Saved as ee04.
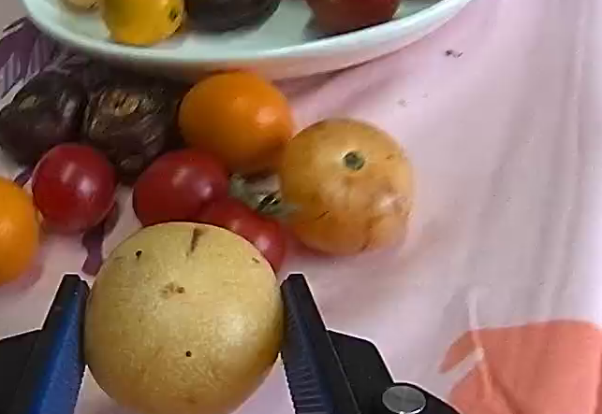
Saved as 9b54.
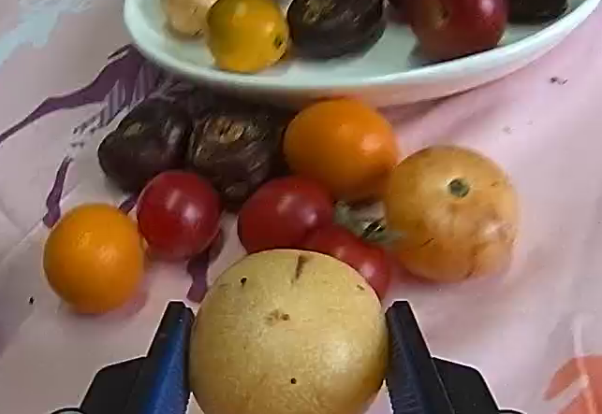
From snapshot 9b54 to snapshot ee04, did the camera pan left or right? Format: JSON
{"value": "right"}

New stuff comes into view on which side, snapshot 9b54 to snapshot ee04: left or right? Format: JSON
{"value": "right"}

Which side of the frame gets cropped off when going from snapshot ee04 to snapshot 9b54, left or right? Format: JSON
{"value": "right"}

